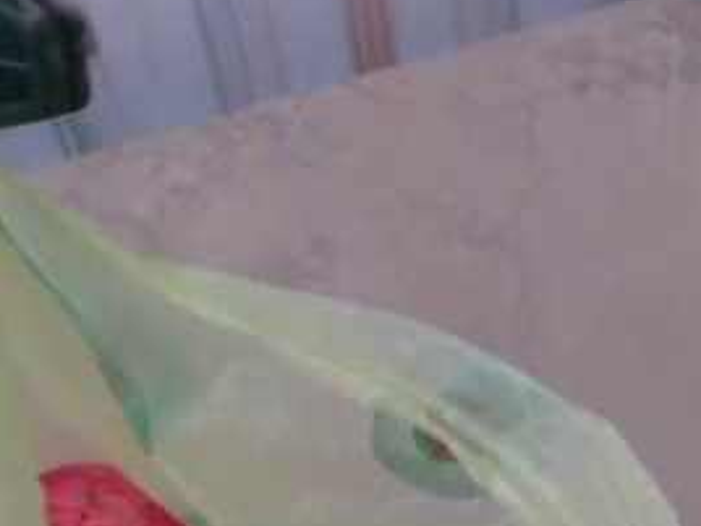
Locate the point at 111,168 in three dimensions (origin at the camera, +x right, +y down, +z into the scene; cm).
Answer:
(-14.8, -5.8, 68.2)

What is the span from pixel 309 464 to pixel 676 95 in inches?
20.40

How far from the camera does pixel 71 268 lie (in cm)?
19.5

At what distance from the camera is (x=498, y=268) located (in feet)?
1.82

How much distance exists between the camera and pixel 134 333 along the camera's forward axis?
203 millimetres

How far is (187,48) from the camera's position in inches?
30.02

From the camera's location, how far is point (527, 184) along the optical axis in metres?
0.61

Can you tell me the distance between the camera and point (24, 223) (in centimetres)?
18.9

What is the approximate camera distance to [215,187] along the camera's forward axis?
0.65 metres

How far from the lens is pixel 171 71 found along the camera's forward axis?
770 millimetres

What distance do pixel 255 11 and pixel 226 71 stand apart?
5.0 cm

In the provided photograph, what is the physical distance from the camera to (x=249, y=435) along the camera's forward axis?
213 mm

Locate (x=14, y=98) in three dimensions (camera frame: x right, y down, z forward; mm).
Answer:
(-48, -23, 158)

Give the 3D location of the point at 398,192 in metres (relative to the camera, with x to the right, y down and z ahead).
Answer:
(0.030, -0.041, 0.619)
